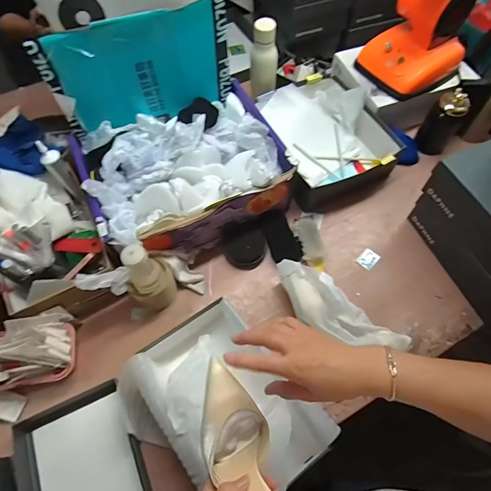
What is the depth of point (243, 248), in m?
0.738
